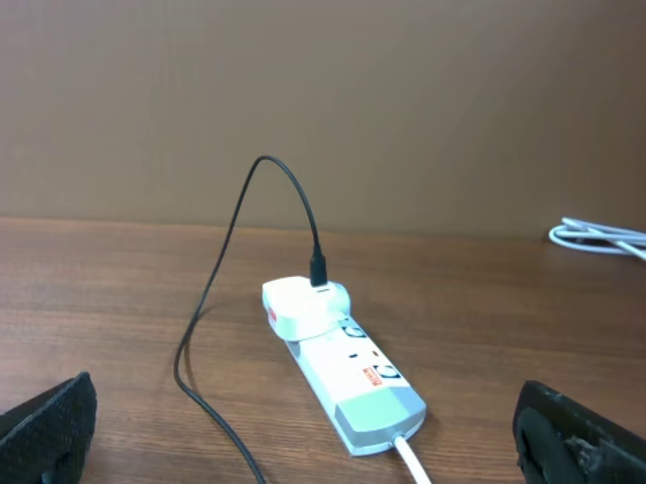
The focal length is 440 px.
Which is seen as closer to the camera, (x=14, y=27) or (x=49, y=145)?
(x=14, y=27)

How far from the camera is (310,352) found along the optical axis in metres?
0.35

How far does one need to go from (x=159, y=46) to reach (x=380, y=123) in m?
0.30

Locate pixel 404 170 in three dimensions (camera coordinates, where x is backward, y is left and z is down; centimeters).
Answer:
(-60.1, -11.0, -9.8)

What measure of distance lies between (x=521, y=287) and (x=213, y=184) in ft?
1.38

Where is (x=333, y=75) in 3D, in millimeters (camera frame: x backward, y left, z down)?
(-550, -12, -209)

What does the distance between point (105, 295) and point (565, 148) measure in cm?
59.4

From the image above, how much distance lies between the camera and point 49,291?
0.46 metres

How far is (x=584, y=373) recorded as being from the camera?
0.38 m

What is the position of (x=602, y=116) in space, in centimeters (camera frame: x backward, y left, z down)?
(-56.3, -35.4, -16.0)

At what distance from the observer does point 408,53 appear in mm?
536

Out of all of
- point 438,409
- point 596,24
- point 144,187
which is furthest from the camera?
point 144,187

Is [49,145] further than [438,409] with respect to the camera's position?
Yes

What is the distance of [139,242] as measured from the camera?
578 mm

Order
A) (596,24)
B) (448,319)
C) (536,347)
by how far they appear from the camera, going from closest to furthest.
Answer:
(536,347)
(448,319)
(596,24)

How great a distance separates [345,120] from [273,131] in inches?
3.78

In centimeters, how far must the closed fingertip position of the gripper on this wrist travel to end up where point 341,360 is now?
25.5

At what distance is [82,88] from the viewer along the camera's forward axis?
22.16 inches

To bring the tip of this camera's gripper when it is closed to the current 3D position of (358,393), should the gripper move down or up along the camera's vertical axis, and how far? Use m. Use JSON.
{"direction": "down", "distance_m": 0.073}

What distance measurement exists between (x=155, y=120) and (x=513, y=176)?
19.35 inches

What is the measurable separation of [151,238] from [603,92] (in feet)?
2.01

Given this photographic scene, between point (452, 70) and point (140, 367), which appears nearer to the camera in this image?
point (140, 367)

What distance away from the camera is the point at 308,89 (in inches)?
21.96

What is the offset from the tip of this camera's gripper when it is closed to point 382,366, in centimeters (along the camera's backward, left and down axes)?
(-24.6, -5.0, 6.2)

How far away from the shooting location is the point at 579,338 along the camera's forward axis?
0.42 meters

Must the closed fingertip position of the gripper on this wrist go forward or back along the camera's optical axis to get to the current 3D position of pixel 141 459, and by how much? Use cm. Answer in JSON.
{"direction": "forward", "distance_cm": 18.8}

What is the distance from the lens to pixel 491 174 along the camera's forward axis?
0.60 metres
